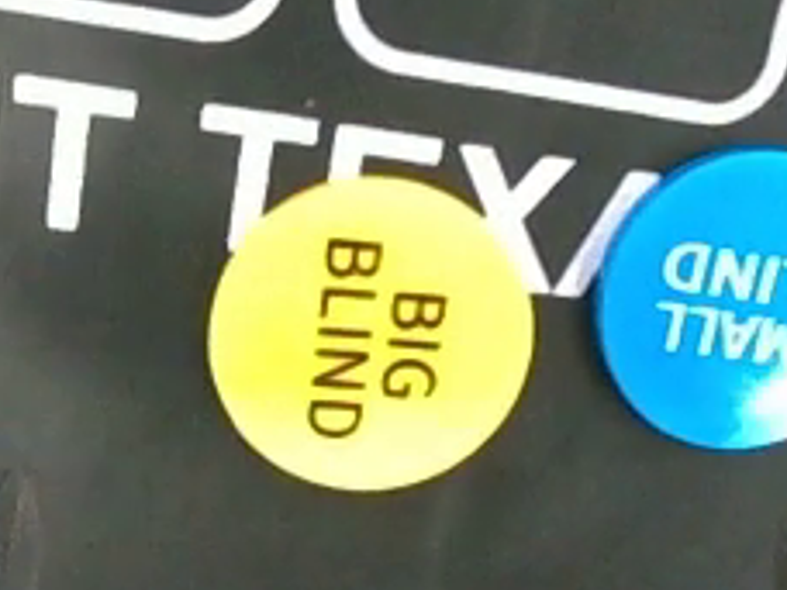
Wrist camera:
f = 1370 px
Operator: If the blue SMALL BLIND button at pixel x=750, y=277 were nudged slightly to the left from the camera's view, would the blue SMALL BLIND button at pixel x=750, y=277 and the yellow button at pixel x=374, y=326 end up closer together or further apart?
a. further apart b. closer together
Robot: b.
Operator: A vertical line sweeps across the photo from right to left. Which does it reach last, the yellow button at pixel x=374, y=326 or the blue SMALL BLIND button at pixel x=750, y=277?
a. the blue SMALL BLIND button b. the yellow button
Robot: b.
